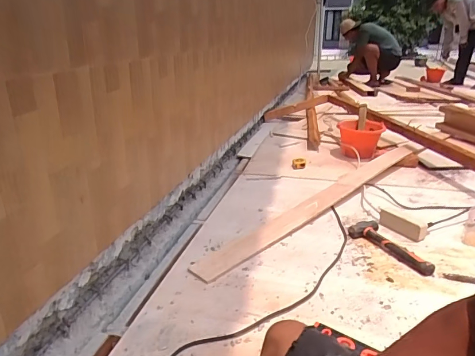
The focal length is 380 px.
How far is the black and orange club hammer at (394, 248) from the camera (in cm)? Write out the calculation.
Opposite edges: (351, 225), (435, 269)
True size parallel to the image plane ≈ 28.7 cm
Size in the image = √((435 − 351)² + (269 − 225)²) = 95 px
Distance = focal length × true size / size in the image = 380 × 28.7 / 95 = 114.8 cm
